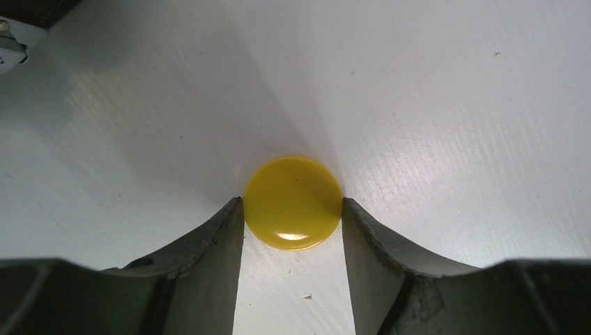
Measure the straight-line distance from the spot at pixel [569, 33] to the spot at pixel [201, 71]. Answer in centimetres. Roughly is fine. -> ~17 cm
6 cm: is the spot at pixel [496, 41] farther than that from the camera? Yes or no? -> Yes
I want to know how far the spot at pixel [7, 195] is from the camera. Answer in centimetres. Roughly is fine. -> ~15 cm
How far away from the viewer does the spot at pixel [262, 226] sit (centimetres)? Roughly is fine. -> ~14 cm
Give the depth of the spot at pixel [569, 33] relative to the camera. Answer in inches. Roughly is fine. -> ~5 in
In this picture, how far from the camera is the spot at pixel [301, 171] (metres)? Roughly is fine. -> ~0.14 m
